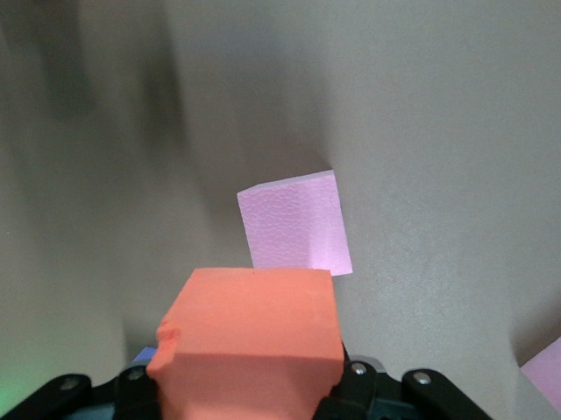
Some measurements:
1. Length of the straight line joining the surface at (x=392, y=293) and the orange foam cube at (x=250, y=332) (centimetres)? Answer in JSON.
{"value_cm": 17.9}
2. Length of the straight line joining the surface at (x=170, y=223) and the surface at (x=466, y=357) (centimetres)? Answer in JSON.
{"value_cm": 25.8}
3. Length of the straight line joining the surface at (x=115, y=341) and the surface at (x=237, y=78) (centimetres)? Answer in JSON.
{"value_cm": 25.5}
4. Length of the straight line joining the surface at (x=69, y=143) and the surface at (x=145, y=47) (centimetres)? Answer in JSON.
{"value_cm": 10.3}
